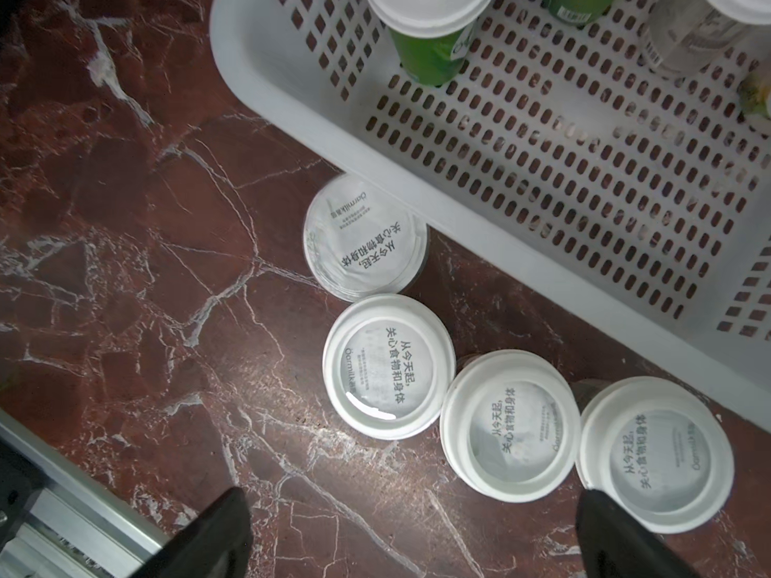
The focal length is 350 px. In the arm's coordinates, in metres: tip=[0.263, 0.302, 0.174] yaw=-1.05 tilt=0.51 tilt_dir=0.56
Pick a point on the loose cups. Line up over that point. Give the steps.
Loose cups: at (387, 367)
Spot straight below the gripper: (417, 423)
Gap right in the picture ≈ -0.016 m
Gap up in the picture ≈ 0.024 m
Picture right, in the arm's axes = (cos(yaw), sin(yaw)) = (cos(-1.05), sin(-1.05)) = (0.498, -0.867)
Picture up, in the arm's axes = (-sin(yaw), cos(yaw)) = (0.867, 0.498)
Move = gap right × picture right + gap up × picture up = -0.016 × (0.498, -0.867) + 0.024 × (0.867, 0.498) = (0.013, 0.026) m
Goal = tip + move = (0.263, 0.302) + (0.013, 0.026) = (0.276, 0.328) m
Distance to move = √(0.013² + 0.026²) = 0.029 m
Lined up before the move (within 0.02 m)? 0.029 ≥ 0.02, so no
